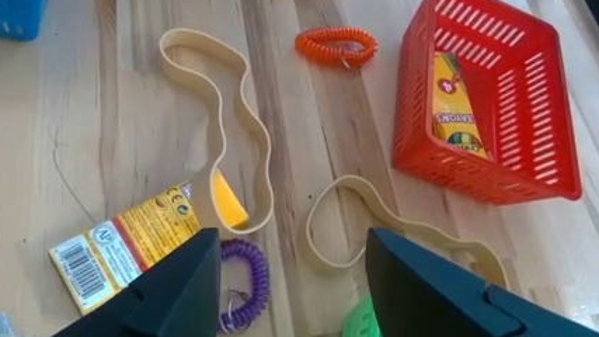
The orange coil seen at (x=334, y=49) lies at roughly 336 millimetres from the camera.
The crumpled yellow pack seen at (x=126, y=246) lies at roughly 217 millimetres from the camera.
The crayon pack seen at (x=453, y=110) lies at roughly 337 millimetres from the camera.
